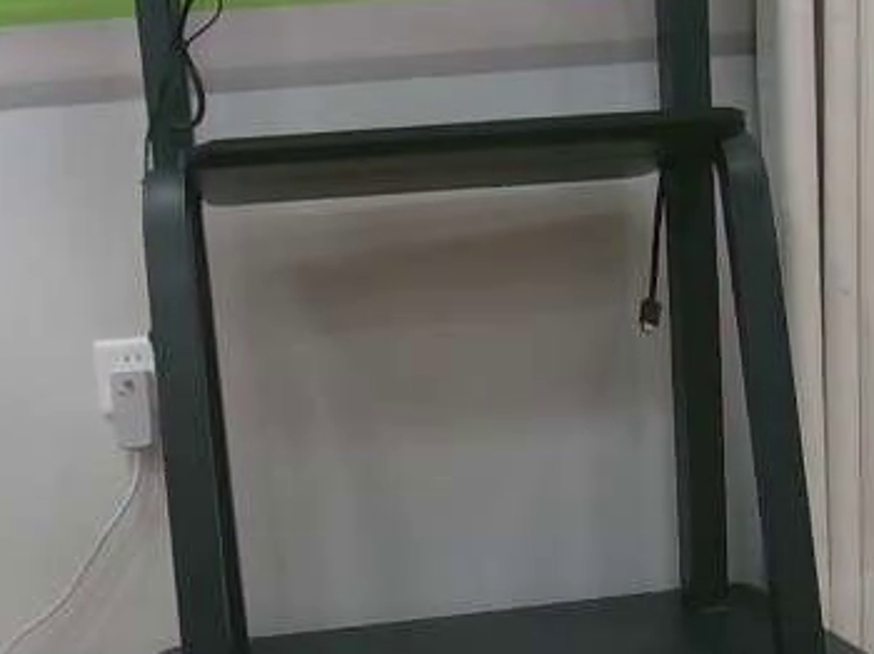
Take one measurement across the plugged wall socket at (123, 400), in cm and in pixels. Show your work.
Actual size ≈ 12.1 cm
Endpoints: (123, 340), (123, 448)
Size in pixels = 448 - 340 = 108 px
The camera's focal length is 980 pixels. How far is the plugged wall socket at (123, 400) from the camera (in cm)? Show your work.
Depth = focal length * actual size / size in pixels = 980 * 12.1 / 108 = 109.8 cm
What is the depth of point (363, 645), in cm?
105.8
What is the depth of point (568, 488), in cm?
116.3
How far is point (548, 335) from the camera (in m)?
1.13
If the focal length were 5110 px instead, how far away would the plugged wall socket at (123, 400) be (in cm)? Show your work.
Depth = focal length * actual size / size in pixels = 5110 * 12.1 / 108 = 572.5 cm
